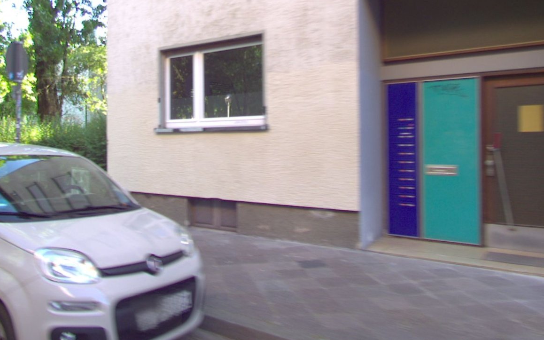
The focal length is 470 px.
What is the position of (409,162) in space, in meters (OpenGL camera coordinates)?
(1.77, 0.12, -6.47)

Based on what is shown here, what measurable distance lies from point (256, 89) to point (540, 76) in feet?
22.3

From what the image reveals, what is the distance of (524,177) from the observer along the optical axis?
5920mm

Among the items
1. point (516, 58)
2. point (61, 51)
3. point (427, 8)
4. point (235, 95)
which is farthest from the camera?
point (61, 51)

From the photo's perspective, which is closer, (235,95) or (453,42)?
(453,42)

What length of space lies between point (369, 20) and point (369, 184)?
1.99m

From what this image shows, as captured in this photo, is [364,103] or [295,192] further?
[295,192]

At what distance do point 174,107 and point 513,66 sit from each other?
4.67 metres

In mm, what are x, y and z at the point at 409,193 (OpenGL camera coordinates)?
(1771, -287, -6490)

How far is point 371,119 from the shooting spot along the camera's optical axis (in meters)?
6.08

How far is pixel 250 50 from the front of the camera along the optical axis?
34.4 feet

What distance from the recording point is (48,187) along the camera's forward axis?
4.46 m

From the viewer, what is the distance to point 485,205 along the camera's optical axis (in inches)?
238

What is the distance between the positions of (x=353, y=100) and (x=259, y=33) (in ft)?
5.65

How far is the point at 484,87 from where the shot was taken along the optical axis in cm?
595

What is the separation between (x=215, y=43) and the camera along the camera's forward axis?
6964 millimetres

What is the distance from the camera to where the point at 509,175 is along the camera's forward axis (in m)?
5.95

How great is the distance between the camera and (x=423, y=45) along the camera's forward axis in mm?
6196

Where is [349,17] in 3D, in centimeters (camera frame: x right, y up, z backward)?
(93, 181, -580)

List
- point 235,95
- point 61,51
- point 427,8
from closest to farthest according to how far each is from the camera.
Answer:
point 427,8 < point 235,95 < point 61,51

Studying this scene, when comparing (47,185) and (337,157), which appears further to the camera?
(337,157)

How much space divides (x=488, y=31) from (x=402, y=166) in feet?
6.14

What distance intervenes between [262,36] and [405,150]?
2447mm
